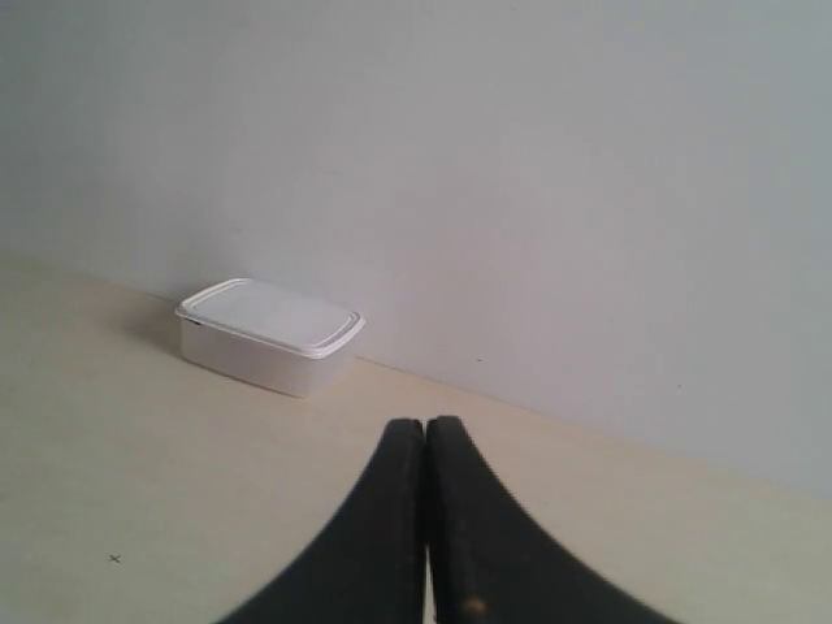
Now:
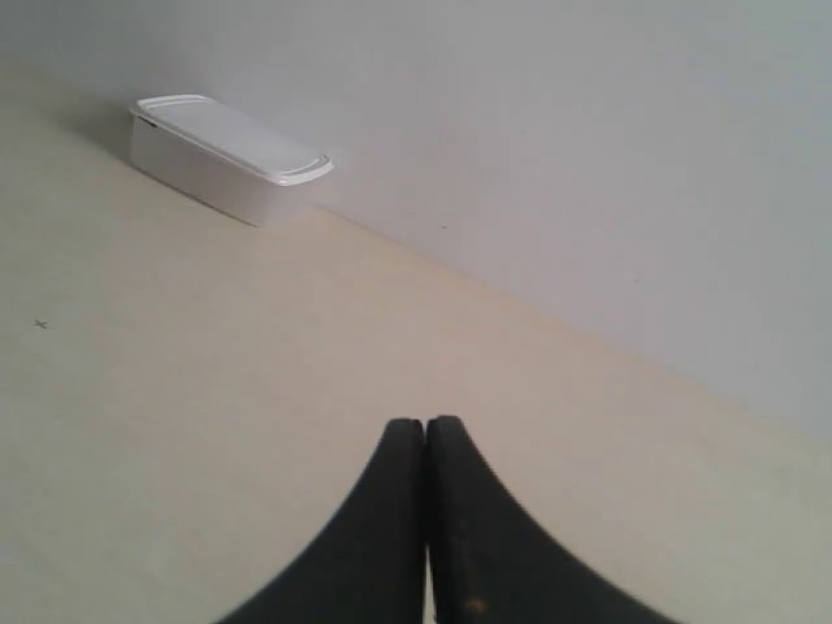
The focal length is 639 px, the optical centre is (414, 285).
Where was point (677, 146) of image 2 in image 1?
[686, 256]
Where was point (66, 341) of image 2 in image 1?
[136, 573]
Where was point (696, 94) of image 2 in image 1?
[691, 207]
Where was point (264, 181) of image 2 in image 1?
[301, 357]
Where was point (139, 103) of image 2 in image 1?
[184, 303]
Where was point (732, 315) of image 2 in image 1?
[784, 408]
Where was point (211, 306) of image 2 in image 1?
[264, 501]
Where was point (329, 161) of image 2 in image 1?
[361, 318]
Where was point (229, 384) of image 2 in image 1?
hidden
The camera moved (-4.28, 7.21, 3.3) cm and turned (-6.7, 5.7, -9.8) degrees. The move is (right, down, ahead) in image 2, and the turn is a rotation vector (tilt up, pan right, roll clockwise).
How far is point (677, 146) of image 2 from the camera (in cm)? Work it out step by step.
Same point in image 1: (686, 256)
Lens distortion: small
Without the rotation = (686, 256) rotated by (6.7, -5.7, 9.8) degrees = (623, 224)
Shift in y = 224 − 146 = 78 px
Pixels from centre = 224 − 285 = -61 px
Depth = (focal length × move down − pixels from centre × move ahead) ÷ shift = (639 × 7.21 − (-61) × 3.3) ÷ 78 = (4607.19 − (-201.3)) ÷ 78 = 4808.49 ÷ 78 = 61.6 cm
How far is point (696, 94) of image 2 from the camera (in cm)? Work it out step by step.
Same point in image 1: (691, 207)
Lens distortion: small
Without the rotation = (691, 207) rotated by (6.7, -5.7, 9.8) degrees = (638, 177)
Shift in y = 177 − 94 = 83 px
Pixels from centre = 177 − 285 = -108 px
Depth = (focal length × move down − pixels from centre × move ahead) ÷ shift = (639 × 7.21 − (-108) × 3.3) ÷ 83 = (4607.19 − (-356.4)) ÷ 83 = 4963.59 ÷ 83 = 59.8 cm
